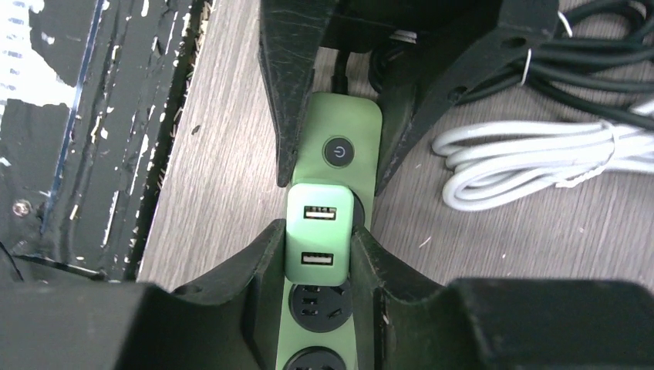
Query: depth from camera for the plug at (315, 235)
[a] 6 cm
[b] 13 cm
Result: b
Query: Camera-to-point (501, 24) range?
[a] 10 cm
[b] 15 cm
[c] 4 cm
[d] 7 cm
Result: a
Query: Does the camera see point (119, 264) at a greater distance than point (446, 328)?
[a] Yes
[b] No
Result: a
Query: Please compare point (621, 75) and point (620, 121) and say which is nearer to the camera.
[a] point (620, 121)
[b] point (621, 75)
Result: a
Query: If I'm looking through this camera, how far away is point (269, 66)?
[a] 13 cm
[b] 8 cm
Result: a
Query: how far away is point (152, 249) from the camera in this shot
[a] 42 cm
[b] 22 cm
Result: b
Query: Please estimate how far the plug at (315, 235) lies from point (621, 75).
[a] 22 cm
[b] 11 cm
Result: a
